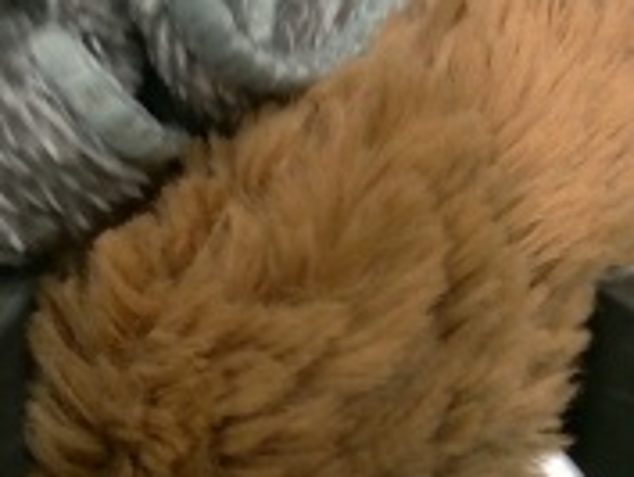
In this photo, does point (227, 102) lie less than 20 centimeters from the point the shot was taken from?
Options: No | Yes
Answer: Yes
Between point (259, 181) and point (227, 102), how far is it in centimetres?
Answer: 1.1 centimeters
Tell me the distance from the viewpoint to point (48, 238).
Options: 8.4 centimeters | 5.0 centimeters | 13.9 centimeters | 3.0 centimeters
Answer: 8.4 centimeters
